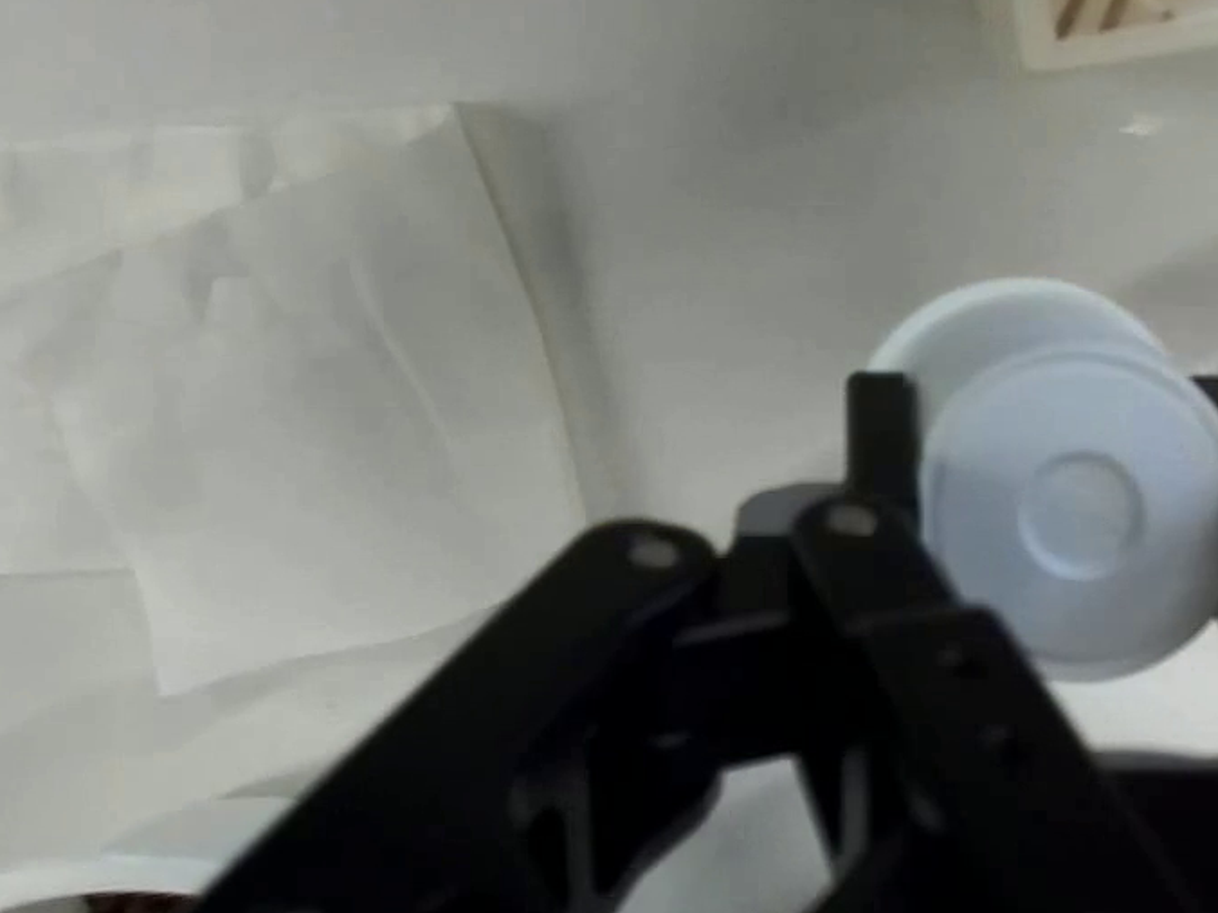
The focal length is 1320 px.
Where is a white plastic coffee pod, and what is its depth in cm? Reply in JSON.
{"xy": [1080, 443], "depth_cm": 14.3}
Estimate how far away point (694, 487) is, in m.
0.244
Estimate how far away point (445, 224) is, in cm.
22.0
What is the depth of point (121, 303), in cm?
22.5
